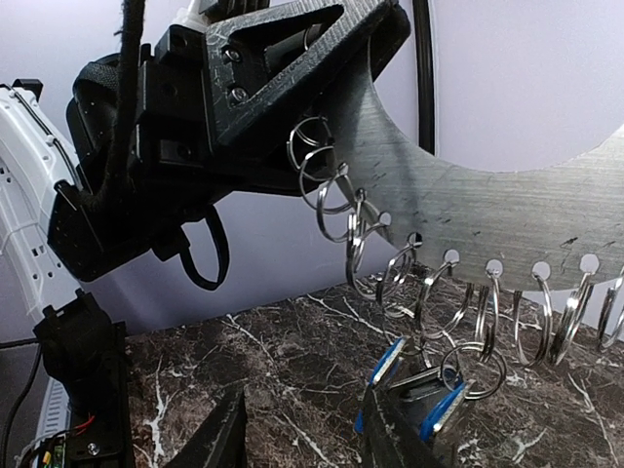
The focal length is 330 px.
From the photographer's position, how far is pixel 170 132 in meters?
0.118

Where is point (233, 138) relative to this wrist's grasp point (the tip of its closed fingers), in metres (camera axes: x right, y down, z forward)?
(-0.024, -0.085, 0.016)

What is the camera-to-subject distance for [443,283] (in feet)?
2.154

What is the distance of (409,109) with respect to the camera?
0.753m

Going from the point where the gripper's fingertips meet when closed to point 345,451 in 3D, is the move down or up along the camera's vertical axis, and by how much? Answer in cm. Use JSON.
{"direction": "down", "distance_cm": 17.3}

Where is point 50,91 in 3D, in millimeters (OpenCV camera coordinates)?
(-406, -231, 396)

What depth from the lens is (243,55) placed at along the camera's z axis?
11.9 cm

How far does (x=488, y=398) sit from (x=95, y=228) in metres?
0.451

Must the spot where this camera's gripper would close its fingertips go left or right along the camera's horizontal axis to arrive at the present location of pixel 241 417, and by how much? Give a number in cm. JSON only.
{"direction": "left", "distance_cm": 2.0}

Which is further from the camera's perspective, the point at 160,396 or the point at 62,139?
the point at 160,396

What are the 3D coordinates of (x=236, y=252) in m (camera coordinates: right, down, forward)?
(-0.125, 0.032, 0.621)

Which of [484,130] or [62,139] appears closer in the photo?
[62,139]

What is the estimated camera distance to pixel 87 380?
29.7 cm

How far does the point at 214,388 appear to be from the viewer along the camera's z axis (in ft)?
1.295

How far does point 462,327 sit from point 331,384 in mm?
251

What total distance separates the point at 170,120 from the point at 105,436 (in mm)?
361

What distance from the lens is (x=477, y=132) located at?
0.651 metres

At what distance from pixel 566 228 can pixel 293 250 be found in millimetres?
632

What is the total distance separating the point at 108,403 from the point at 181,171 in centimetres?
36.2

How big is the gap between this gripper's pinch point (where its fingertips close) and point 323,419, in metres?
0.296

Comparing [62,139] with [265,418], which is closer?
[62,139]

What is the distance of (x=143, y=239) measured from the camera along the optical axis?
0.682 feet

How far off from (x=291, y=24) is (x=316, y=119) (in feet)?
0.131

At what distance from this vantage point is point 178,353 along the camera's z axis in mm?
467

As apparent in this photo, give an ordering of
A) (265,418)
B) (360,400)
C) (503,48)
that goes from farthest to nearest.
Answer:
(503,48), (360,400), (265,418)

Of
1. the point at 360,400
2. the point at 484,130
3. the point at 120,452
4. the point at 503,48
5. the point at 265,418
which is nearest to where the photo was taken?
the point at 120,452

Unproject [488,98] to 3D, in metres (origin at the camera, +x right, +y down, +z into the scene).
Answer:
(0.399, -0.292, 0.600)
